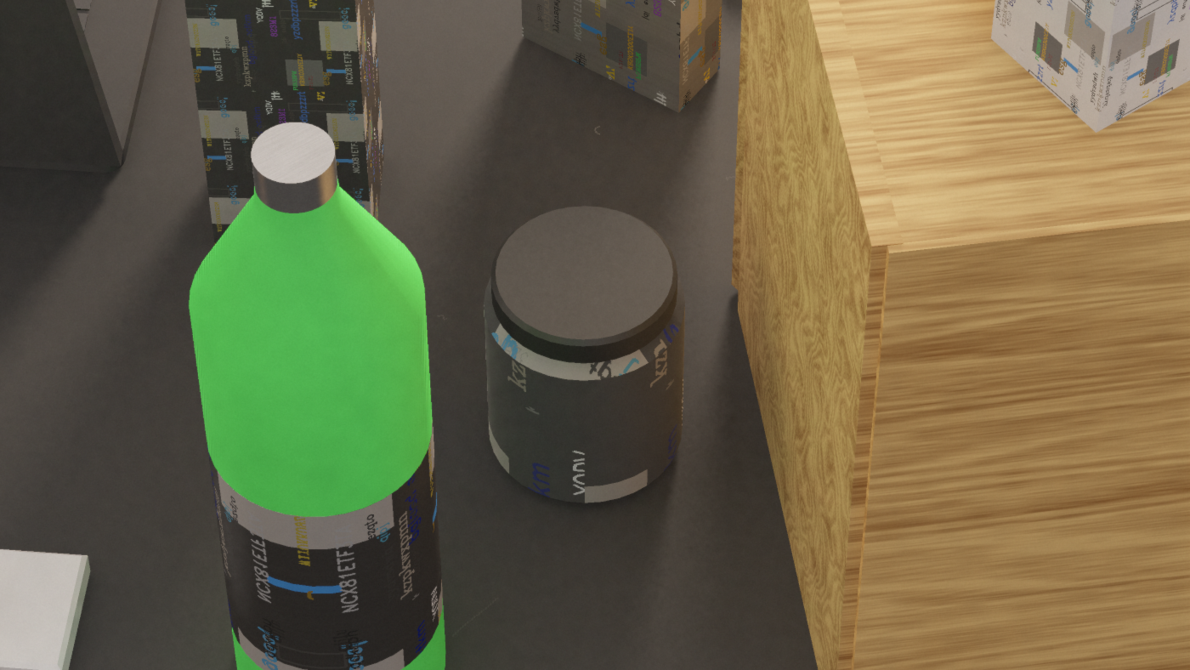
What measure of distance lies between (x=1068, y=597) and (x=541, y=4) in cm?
44.9

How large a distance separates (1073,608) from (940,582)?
0.063 m

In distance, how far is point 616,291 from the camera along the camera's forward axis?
1.545 metres

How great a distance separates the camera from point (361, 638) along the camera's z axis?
58.07 inches

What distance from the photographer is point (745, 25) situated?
1559mm

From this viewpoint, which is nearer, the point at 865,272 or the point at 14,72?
the point at 865,272

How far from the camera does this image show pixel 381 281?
4.444ft

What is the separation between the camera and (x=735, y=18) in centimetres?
180.4

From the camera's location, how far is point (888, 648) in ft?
4.868

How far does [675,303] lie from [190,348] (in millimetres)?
245

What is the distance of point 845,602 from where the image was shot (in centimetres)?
146.1

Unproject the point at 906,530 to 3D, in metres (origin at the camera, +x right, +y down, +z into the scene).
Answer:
(0.120, 0.075, 1.425)

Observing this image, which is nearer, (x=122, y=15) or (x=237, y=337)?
(x=237, y=337)

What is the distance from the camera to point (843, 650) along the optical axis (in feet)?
4.878

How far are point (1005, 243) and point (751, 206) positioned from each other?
303 mm

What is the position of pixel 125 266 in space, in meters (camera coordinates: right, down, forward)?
(-0.216, -0.032, 1.701)

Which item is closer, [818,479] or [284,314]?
[284,314]
